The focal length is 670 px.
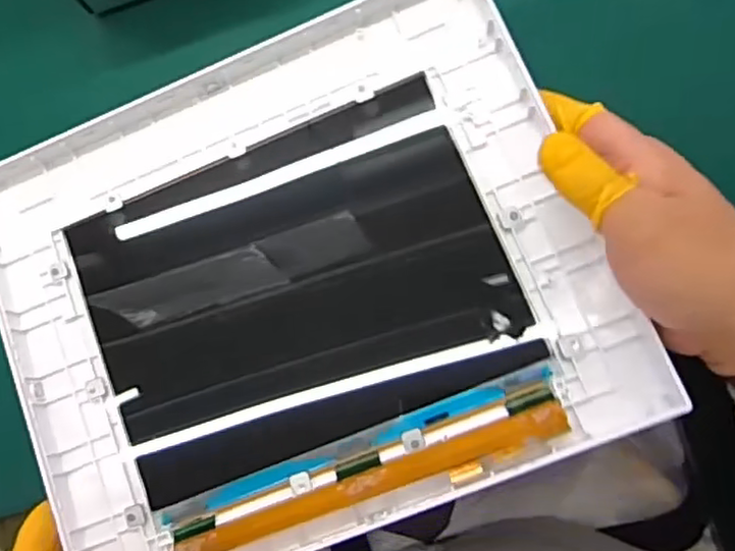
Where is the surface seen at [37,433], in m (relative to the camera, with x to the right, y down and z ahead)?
(-0.173, 0.083, 0.333)

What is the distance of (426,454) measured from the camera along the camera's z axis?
1.057 ft

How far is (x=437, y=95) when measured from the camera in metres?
0.363

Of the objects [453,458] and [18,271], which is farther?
[18,271]

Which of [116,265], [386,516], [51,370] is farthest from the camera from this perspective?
[116,265]

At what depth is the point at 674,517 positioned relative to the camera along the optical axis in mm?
524

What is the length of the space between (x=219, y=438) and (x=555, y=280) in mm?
696

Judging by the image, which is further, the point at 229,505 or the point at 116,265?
the point at 116,265

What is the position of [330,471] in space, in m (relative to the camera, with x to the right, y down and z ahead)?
(-0.019, 0.098, 0.327)

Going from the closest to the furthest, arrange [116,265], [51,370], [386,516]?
[386,516], [51,370], [116,265]

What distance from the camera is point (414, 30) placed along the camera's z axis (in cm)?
37.3

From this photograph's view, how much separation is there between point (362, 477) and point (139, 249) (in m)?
0.949

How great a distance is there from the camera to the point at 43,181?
1.217 feet

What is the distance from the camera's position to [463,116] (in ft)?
1.176

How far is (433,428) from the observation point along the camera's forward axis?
330mm

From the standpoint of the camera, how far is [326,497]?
32.0cm

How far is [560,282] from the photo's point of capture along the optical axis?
343 mm

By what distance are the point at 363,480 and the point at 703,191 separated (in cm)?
19.7

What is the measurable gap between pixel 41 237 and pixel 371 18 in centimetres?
22.0

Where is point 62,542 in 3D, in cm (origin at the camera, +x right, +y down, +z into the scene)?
(-15.3, 13.4, 31.7)

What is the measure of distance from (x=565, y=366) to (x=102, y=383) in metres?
0.238

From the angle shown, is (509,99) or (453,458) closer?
(453,458)
